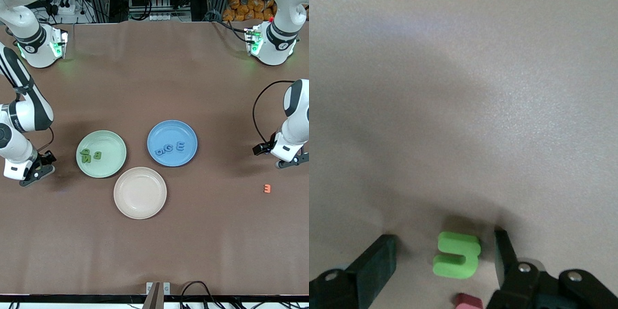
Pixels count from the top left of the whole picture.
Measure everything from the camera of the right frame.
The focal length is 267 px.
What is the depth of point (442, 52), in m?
0.135
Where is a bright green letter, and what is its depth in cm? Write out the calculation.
Location: (458, 254)
Opposite edges: (453, 277), (460, 233)
Size in pixels = sqrt((460 - 453)^2 + (277 - 233)^2) = 45 px
Actual size: about 2.5 cm
Depth = focal length * actual size / size in pixels = 267 * 2.5 / 45 = 14.8 cm
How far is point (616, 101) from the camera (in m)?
0.142
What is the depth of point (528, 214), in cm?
15.1
